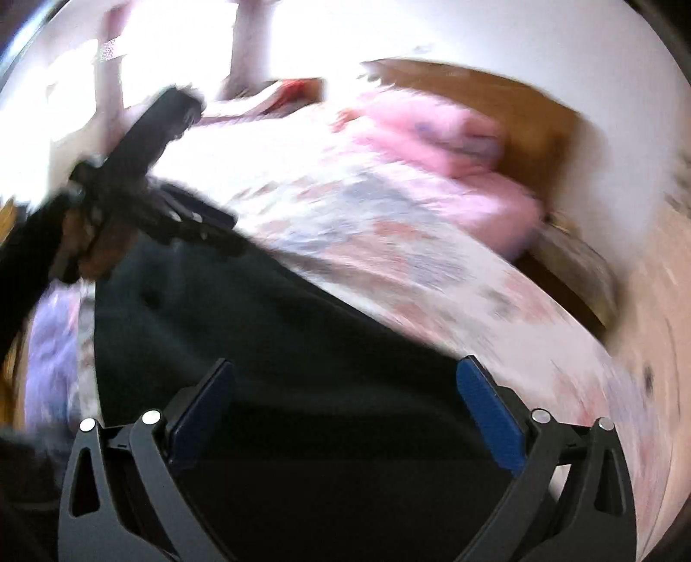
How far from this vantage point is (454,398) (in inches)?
7.31

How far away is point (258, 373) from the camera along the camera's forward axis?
19.9cm

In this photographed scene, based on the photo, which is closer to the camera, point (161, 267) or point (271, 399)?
point (271, 399)

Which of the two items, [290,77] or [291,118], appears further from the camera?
[290,77]

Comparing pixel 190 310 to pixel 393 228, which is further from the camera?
pixel 393 228

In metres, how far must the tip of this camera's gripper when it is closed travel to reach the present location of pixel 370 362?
0.09

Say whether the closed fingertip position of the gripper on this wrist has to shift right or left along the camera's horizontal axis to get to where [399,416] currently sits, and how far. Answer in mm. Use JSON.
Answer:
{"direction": "right", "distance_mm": 37}

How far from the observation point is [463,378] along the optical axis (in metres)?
0.11

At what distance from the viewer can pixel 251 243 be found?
31.6cm

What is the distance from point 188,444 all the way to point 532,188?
156.0cm

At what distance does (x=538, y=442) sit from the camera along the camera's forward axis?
0.174 ft

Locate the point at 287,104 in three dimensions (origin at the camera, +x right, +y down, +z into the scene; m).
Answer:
(-0.668, -2.020, 2.415)

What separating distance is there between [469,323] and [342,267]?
16.3cm

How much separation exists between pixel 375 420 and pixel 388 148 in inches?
46.58

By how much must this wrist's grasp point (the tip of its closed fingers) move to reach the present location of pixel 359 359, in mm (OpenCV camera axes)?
(9, 23, 82)

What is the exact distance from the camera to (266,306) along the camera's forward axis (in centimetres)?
24.8

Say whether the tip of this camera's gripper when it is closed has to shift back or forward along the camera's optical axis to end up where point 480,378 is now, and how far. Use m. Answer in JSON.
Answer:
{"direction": "back", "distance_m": 0.032}

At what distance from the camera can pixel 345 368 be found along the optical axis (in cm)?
20.7

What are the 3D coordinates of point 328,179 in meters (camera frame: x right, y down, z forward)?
(-0.041, -0.223, 0.526)

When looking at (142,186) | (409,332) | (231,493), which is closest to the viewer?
(231,493)

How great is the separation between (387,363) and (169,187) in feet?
0.89

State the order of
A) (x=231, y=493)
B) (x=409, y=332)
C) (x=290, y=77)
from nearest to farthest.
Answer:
(x=231, y=493) → (x=409, y=332) → (x=290, y=77)

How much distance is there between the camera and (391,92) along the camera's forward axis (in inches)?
40.12

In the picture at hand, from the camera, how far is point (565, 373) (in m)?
0.23

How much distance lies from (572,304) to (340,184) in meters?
1.15

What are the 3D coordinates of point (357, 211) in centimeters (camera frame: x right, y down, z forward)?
(1.7, -12.7, 43.8)

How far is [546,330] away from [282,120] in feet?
6.54
